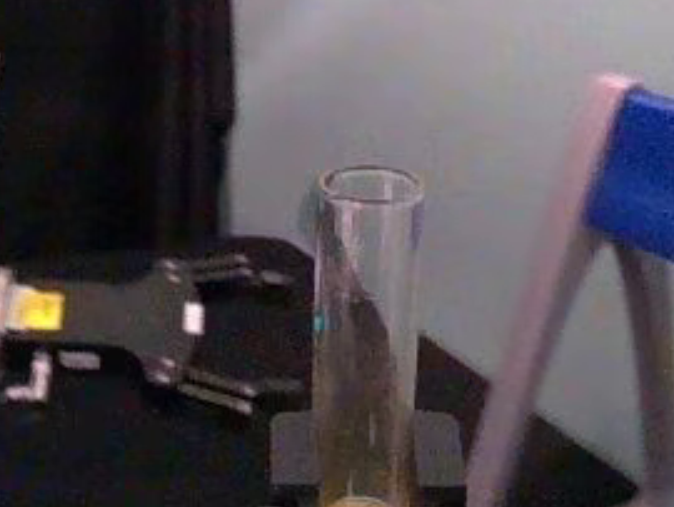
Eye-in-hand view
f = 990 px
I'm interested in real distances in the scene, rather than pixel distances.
**How long would a straight line from the point at x=238, y=196 to the point at x=470, y=148 be?**
About 447 millimetres

**Report the depth value at the point at x=308, y=193.**
About 993 millimetres

**what is distance of the point at x=470, y=148 to the camera**
About 752 millimetres

**Which one's nearer, the point at x=493, y=490 or the point at x=38, y=238?**
The point at x=493, y=490

**Measured from the camera, is the point at x=463, y=380 farther than the point at x=158, y=325? (yes/no)**
Yes

**How far from the point at x=308, y=193 is the point at x=38, y=238?**
About 341 millimetres

**Looking at this photo, what's the depth of the point at x=238, y=196?**
About 1143 millimetres

**Give the 3D distance separating the point at x=463, y=380 and the point at x=158, y=325.**
About 322 millimetres

